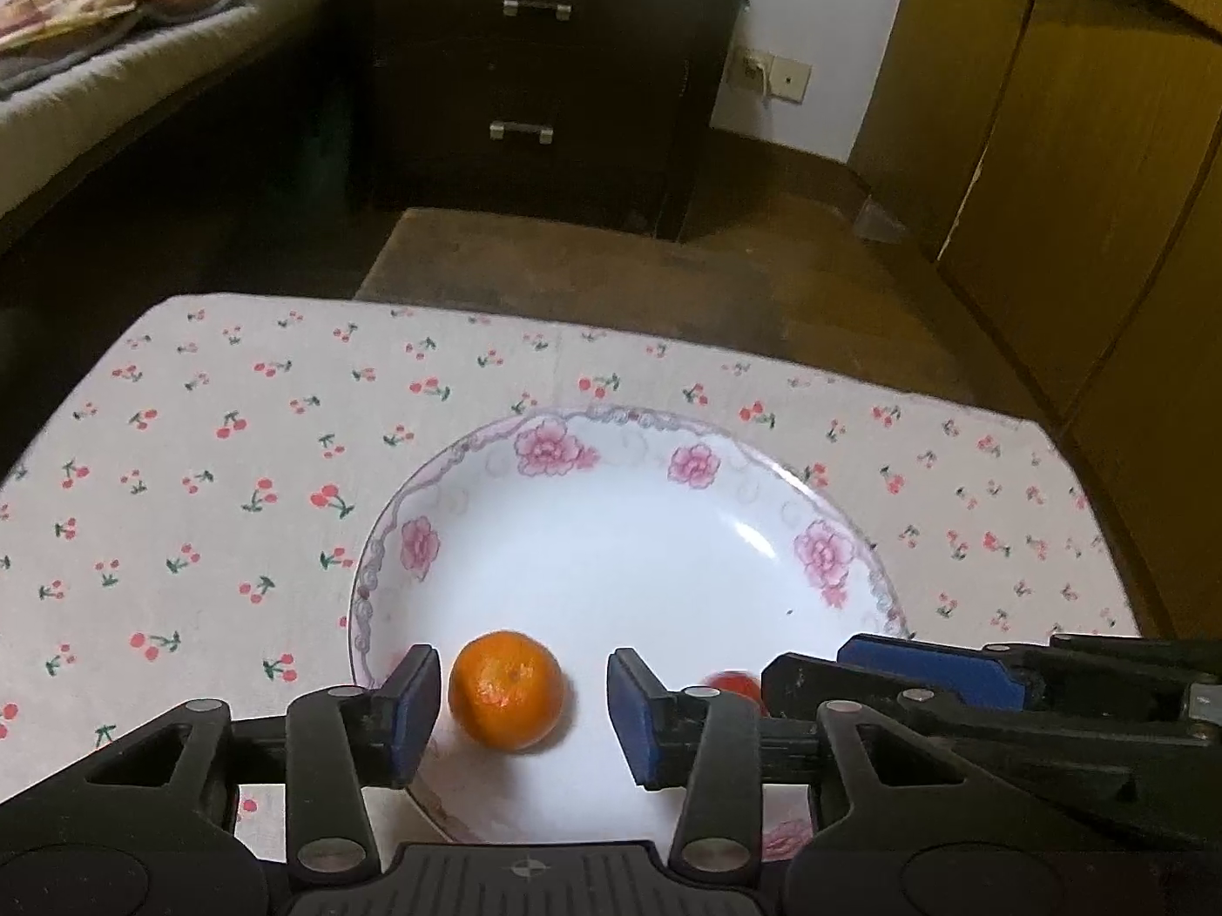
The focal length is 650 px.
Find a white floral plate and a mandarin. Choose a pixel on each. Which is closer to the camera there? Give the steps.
White floral plate: at (599, 528), depth ≈ 24.7 cm
Mandarin: at (508, 681), depth ≈ 17.7 cm
Depths: 17.7 < 24.7
Closer to the camera: mandarin
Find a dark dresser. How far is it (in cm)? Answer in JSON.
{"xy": [536, 68], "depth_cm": 77.1}
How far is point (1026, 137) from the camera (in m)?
0.633
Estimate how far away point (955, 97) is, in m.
0.773
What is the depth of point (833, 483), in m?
0.292
